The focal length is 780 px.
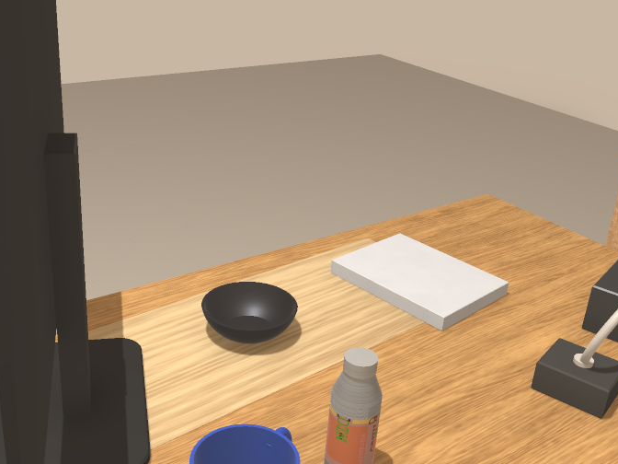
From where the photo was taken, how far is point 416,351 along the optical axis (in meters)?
0.927

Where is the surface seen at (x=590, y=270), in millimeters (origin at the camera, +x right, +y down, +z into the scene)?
(424, 57, 1162)

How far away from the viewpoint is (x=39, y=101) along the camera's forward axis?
0.635 m

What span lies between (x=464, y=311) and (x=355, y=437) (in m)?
0.354

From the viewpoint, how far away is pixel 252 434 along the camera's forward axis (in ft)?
2.094

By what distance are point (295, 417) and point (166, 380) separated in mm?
148

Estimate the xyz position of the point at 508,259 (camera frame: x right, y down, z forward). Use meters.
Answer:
(0.302, 0.041, 1.175)

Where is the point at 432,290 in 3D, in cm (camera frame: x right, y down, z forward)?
(16.3, 7.7, 102.4)

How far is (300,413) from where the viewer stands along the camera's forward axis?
805mm

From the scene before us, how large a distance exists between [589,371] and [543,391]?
0.183ft

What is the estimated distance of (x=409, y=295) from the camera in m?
1.006

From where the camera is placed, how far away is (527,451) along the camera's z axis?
0.776 meters

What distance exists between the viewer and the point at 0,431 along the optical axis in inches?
28.89

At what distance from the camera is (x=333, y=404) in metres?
0.693

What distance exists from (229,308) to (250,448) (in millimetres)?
331

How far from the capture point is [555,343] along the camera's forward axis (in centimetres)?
89.3

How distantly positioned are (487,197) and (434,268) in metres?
0.370
